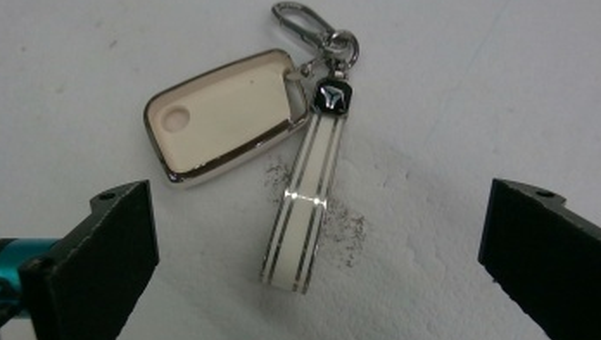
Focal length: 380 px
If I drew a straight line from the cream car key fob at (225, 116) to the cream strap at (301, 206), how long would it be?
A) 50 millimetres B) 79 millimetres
A)
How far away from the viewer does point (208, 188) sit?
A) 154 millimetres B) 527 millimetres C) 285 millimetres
A)
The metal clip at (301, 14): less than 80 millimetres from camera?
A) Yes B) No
B)
